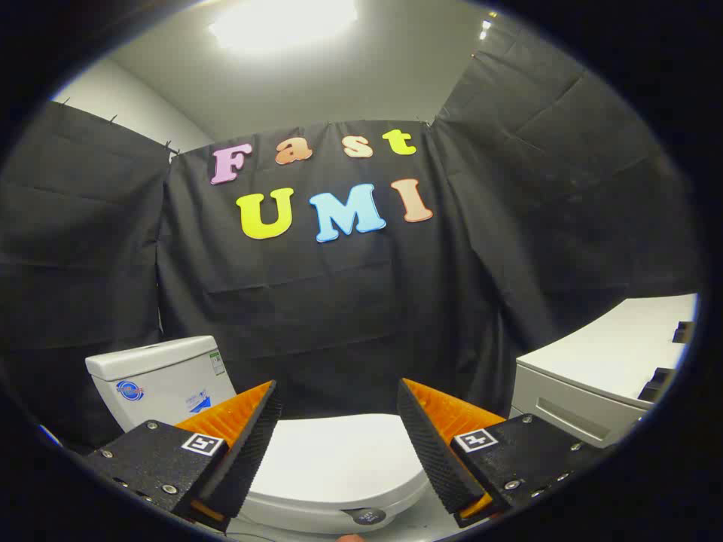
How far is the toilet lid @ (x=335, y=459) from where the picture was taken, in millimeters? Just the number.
309
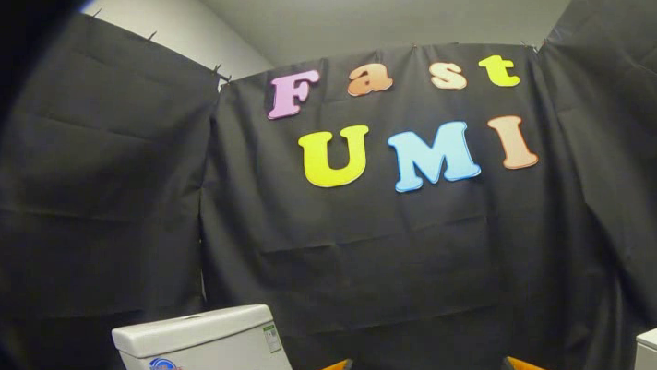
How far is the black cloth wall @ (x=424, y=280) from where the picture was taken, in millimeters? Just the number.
1059
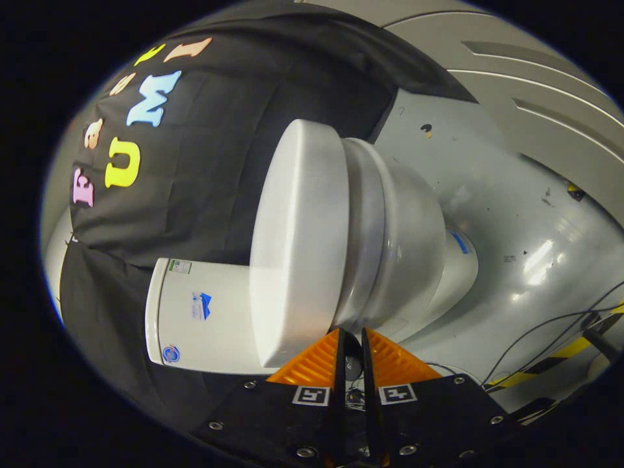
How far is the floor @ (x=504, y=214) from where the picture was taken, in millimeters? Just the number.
298
